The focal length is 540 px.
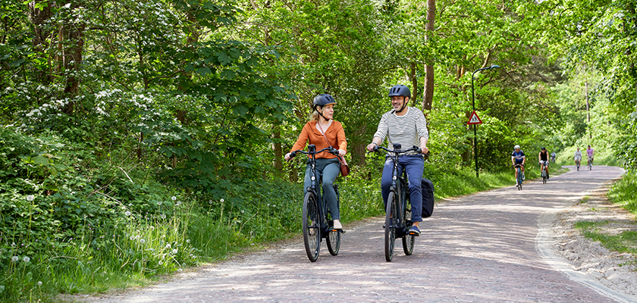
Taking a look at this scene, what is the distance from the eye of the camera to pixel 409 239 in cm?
735

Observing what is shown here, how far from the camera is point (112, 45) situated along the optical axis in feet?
30.6

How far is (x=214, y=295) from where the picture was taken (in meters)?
4.92

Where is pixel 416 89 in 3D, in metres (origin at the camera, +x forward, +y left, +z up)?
(28.34, -5.15, 3.24)

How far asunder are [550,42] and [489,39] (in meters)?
5.04

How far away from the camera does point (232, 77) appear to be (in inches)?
359

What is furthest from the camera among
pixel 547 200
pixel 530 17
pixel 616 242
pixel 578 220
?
pixel 530 17

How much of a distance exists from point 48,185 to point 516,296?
532cm

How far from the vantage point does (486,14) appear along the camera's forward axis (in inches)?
1115

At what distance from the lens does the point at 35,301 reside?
4.50 metres

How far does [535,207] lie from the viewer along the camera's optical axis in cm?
1515

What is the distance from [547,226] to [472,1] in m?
19.9

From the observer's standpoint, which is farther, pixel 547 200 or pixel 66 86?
pixel 547 200

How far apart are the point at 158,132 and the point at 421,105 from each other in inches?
841

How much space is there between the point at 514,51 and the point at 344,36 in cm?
1896

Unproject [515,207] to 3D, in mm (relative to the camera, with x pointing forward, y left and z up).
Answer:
(15109, -5497, -1578)

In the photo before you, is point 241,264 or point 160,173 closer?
point 241,264

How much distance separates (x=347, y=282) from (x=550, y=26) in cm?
2109

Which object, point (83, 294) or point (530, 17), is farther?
point (530, 17)

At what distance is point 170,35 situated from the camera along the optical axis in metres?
9.17

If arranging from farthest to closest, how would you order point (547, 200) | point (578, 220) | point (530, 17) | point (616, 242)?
point (530, 17) → point (547, 200) → point (578, 220) → point (616, 242)

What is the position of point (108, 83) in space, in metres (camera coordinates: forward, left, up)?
(8.97, 3.48, 1.13)

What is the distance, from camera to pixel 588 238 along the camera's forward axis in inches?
360
